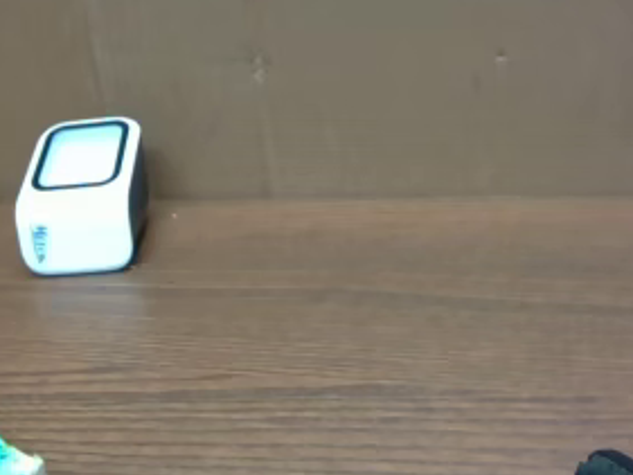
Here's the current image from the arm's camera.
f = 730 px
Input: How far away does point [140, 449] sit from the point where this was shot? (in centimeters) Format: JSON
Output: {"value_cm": 37.6}
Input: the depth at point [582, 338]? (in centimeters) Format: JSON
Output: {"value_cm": 44.3}
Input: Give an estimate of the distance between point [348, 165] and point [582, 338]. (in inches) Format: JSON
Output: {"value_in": 10.4}
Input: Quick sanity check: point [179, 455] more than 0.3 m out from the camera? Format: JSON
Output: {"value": true}
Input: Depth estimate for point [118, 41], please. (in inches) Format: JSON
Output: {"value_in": 24.5}
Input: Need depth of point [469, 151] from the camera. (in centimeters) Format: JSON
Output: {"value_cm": 61.8}
